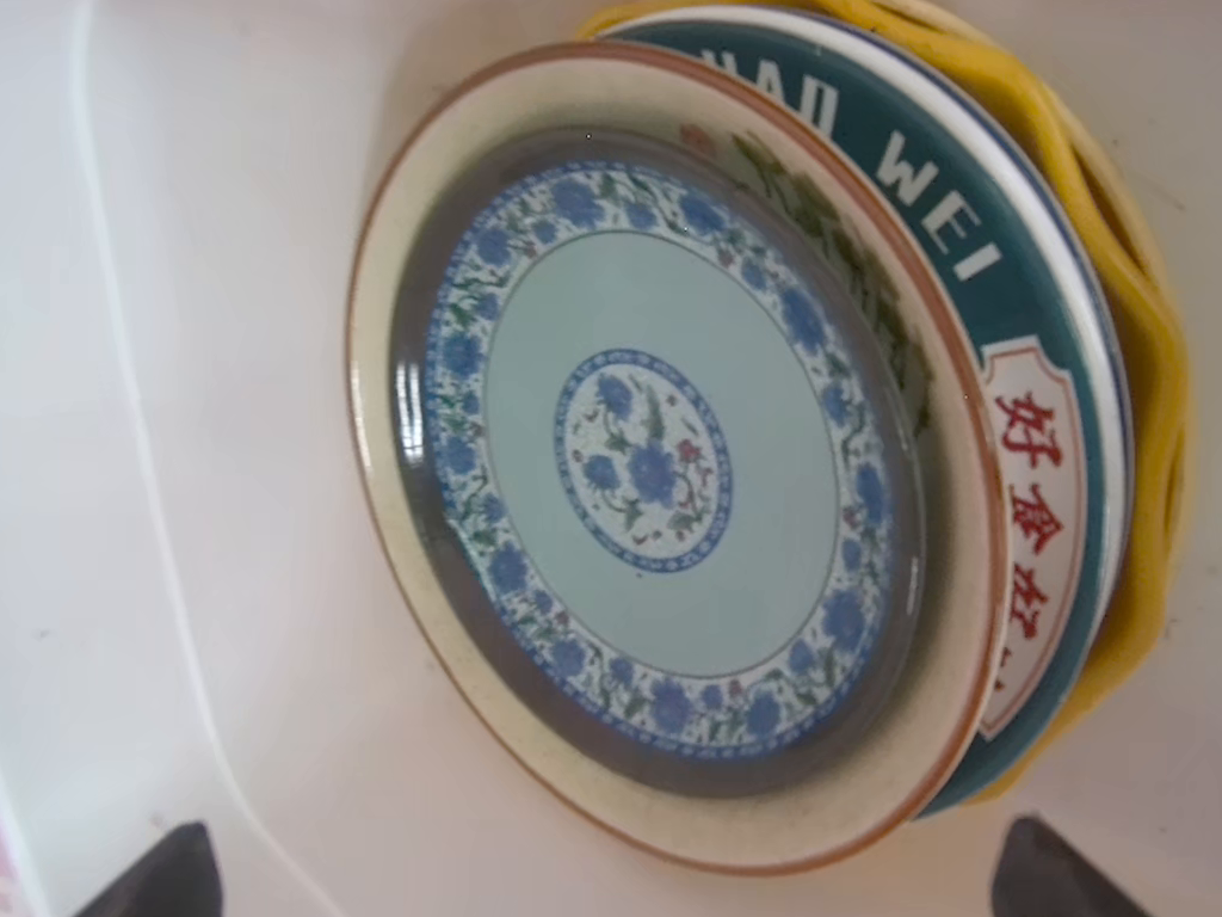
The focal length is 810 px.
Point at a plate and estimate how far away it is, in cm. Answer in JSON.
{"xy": [574, 86], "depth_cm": 16.0}
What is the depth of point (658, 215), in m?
0.171
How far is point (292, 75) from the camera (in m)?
0.194
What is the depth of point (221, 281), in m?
0.207
